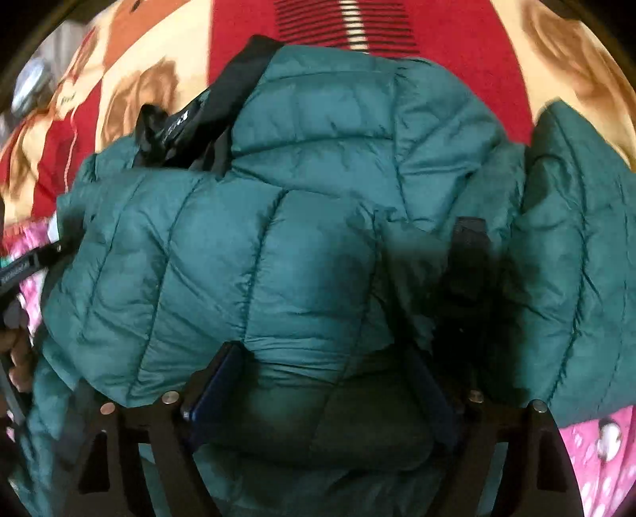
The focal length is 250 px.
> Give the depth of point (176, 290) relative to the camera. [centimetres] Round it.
11 centimetres.
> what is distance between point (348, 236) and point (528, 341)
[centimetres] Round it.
9 centimetres.
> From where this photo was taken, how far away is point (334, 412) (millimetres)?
84 millimetres.
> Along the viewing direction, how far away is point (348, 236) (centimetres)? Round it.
10 centimetres.
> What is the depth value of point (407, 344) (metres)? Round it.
0.10 metres.
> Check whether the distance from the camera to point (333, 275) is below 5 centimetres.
Nope.
